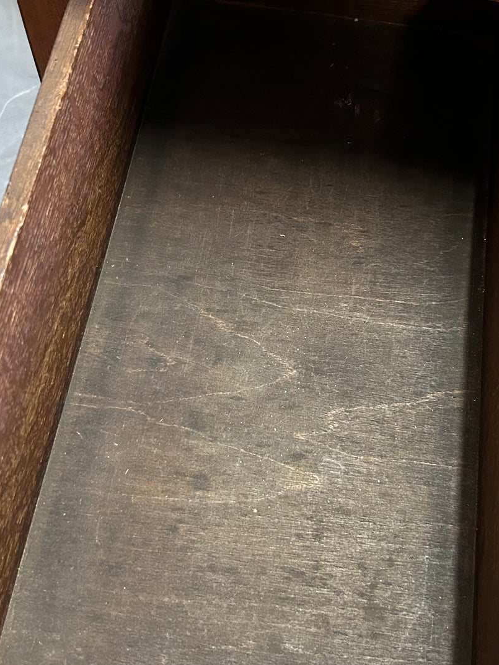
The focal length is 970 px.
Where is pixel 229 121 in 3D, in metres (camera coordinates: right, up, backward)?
(-0.02, 0.19, -0.88)

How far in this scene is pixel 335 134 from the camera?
876mm

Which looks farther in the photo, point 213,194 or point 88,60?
point 213,194

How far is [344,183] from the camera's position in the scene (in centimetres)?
85

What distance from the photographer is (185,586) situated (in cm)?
68

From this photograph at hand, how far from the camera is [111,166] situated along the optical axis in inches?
31.0

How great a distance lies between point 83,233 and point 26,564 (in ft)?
0.80

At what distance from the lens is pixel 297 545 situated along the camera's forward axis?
2.29ft

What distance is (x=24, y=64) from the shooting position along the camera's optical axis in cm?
143

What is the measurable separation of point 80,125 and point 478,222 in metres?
0.35

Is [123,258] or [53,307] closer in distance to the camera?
[53,307]

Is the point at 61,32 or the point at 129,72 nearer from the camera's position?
the point at 61,32

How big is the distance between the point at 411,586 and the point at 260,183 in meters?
0.37

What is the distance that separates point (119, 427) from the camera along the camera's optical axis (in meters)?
0.74

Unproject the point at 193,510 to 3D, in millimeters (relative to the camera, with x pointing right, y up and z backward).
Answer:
(-41, -129, -710)

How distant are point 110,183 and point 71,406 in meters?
0.19

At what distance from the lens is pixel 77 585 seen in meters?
0.68

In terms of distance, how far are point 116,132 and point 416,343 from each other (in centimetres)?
30

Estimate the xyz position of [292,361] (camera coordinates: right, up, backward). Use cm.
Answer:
(3, -2, -77)

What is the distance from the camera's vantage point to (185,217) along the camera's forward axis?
32.6 inches

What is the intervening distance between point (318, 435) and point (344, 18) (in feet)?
1.46
